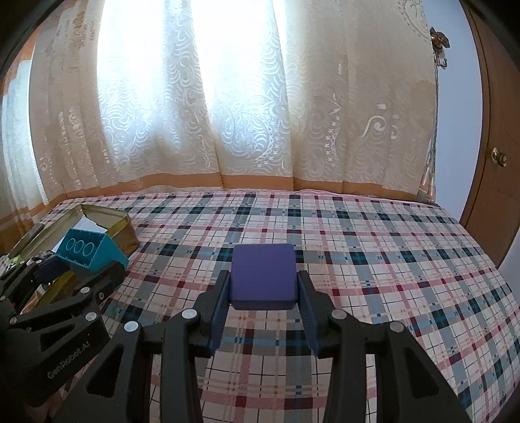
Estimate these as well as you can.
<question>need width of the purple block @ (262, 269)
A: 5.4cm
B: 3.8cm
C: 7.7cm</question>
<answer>B</answer>
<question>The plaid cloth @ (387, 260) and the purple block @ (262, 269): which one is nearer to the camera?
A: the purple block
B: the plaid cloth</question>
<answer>A</answer>
